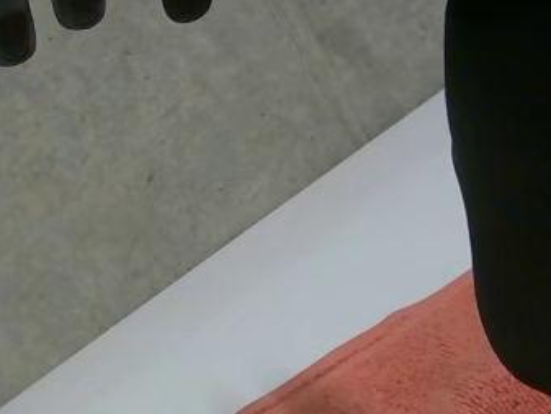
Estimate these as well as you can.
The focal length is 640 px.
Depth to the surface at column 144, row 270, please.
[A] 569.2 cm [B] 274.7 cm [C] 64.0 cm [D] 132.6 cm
C
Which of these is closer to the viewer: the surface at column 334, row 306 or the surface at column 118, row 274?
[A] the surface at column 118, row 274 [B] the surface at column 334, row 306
B
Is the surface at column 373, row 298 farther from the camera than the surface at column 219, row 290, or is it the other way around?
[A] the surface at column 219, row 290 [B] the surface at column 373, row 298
A
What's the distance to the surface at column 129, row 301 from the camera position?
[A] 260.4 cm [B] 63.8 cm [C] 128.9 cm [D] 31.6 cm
B
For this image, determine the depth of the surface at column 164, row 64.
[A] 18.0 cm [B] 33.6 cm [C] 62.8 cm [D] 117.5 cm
C
